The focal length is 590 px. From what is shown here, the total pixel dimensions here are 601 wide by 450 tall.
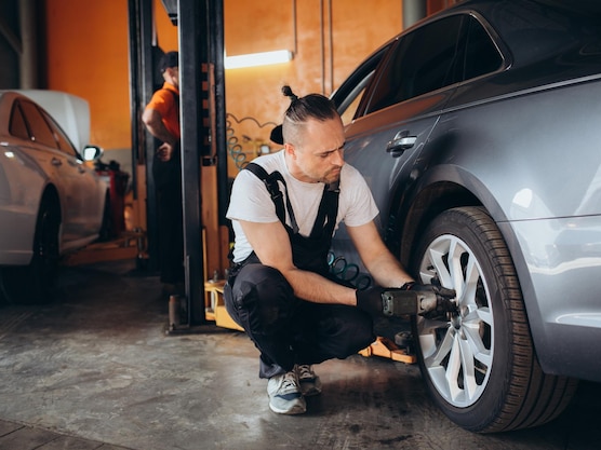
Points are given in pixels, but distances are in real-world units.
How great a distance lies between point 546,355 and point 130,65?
5729mm

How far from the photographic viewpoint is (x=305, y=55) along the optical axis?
31.5ft

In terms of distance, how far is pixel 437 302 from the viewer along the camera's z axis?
1874 millimetres

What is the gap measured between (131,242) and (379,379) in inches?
204

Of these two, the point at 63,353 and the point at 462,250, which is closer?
the point at 462,250

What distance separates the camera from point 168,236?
14.5ft

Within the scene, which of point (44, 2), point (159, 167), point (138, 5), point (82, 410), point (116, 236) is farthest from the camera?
point (44, 2)

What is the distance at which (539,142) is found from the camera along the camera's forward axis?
1558 millimetres

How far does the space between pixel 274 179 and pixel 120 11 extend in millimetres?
9973

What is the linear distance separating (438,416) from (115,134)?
32.0 feet

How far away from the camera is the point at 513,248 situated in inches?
63.8

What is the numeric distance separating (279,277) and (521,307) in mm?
791

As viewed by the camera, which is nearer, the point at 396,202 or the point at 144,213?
the point at 396,202

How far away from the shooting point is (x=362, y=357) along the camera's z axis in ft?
9.28

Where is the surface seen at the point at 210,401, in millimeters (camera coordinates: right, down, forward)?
(-345, 678, 2281)

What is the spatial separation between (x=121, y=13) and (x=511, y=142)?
10.6 metres

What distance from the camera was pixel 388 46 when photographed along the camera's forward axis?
2.97 meters

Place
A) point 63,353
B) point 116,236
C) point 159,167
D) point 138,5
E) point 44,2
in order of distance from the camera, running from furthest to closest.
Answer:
point 44,2
point 116,236
point 138,5
point 159,167
point 63,353

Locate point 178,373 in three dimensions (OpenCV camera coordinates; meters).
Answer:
(-0.54, 0.66, 2.65)

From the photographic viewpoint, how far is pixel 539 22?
186 centimetres

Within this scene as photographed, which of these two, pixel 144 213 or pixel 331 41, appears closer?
pixel 144 213

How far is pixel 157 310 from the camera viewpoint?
409 centimetres

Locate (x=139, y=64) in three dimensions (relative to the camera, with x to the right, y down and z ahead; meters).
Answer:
(-1.75, -1.76, 6.54)
